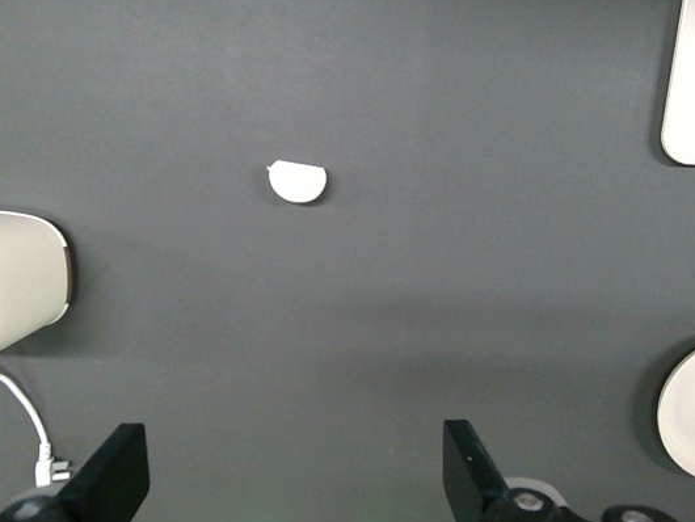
The surface at (x=597, y=140) and the surface at (x=560, y=386) are 298 millimetres apart.
The depth of the surface at (x=610, y=349) is 632 millimetres.
Seen from the camera, the surface at (x=560, y=386) lies at a depth of 641 millimetres.
